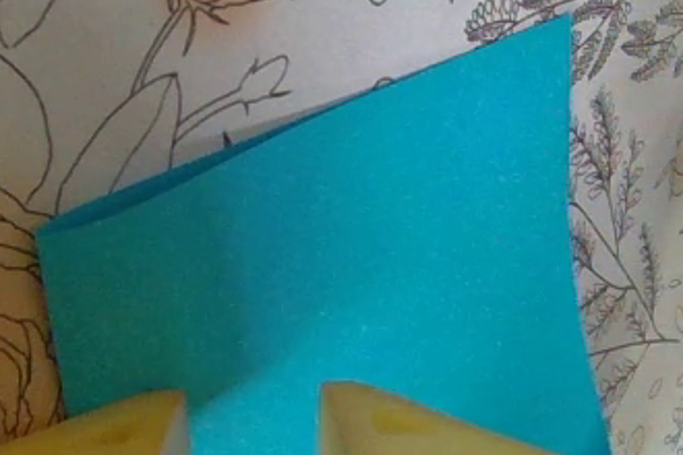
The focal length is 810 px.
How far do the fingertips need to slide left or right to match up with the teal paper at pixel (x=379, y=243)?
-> Right by 1.8 centimeters.
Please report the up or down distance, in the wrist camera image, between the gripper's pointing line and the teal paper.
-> Up by 1.0 centimeters.
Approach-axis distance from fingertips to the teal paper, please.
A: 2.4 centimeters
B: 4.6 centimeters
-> A
